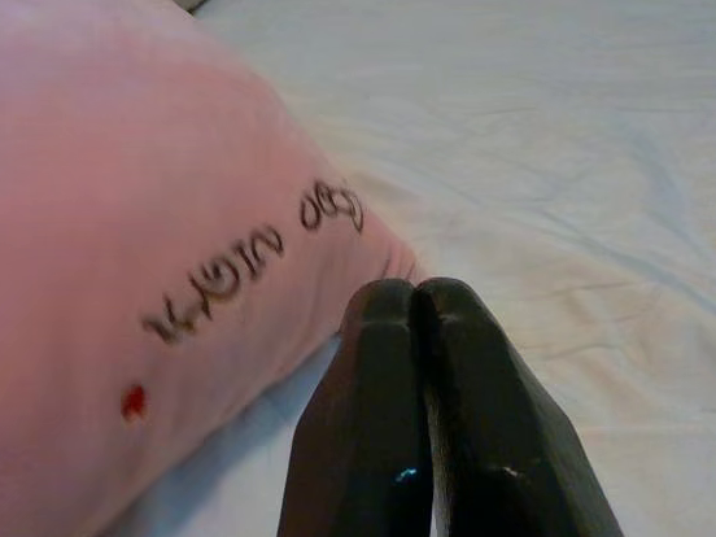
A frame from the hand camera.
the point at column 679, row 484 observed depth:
0.18 metres.
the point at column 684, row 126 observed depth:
0.39 metres.
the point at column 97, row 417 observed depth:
0.16 metres.
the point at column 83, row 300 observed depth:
0.16 metres.
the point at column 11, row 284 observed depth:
0.15 metres.
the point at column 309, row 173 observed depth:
0.23 metres.
